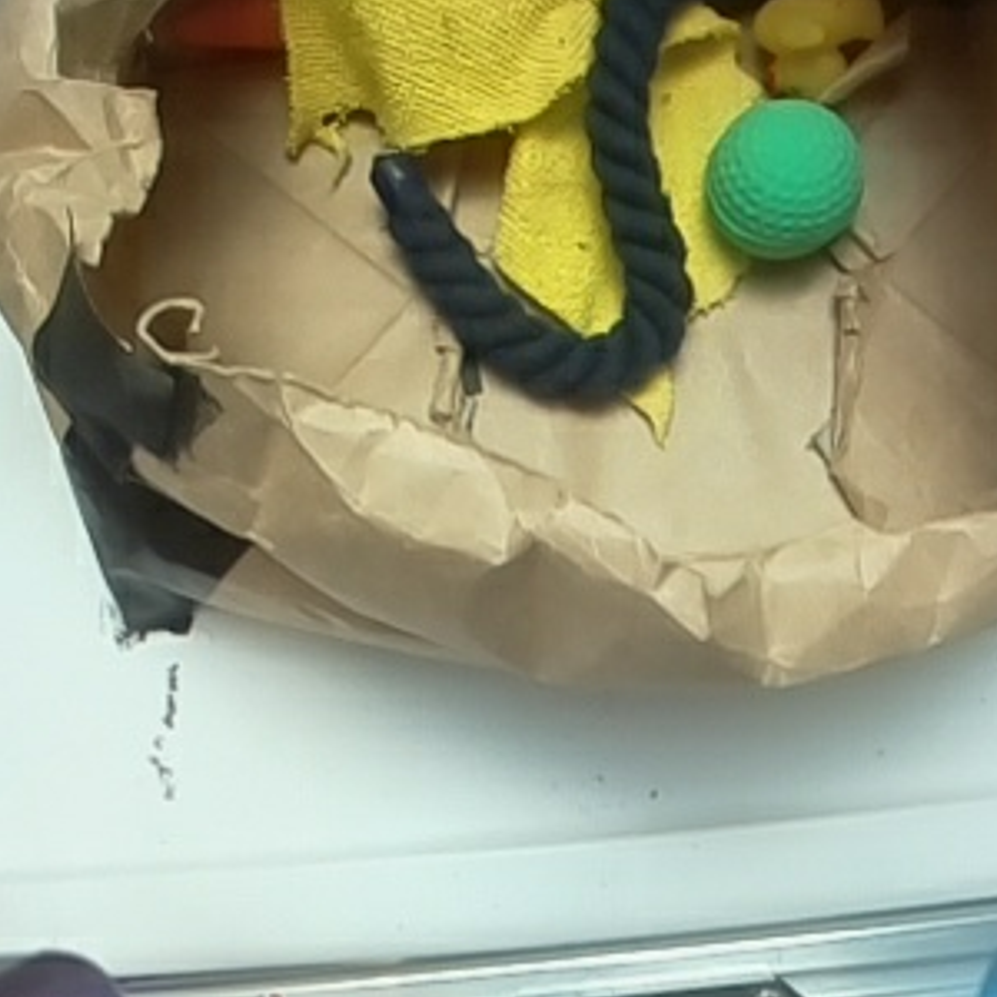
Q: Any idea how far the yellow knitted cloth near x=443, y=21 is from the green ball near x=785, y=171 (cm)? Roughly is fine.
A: approximately 10 cm
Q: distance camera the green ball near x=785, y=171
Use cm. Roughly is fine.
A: approximately 28 cm
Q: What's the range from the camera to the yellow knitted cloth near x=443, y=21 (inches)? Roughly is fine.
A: approximately 11 in
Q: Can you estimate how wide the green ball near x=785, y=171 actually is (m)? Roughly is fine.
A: approximately 0.04 m
